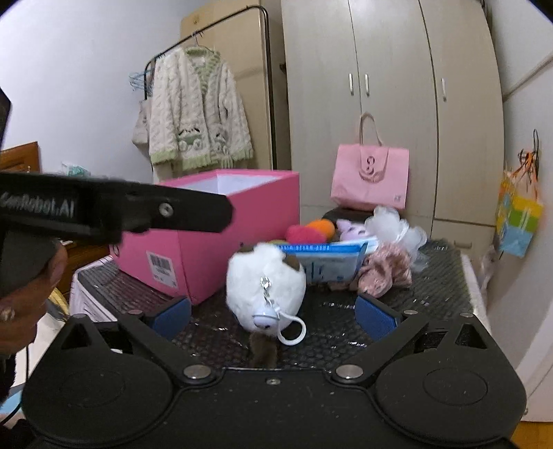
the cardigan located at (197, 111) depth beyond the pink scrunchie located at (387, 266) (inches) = 32
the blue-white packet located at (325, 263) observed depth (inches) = 10
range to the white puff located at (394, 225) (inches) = 12
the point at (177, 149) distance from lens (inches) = 40
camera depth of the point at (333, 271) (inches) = 11
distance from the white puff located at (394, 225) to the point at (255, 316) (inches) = 9
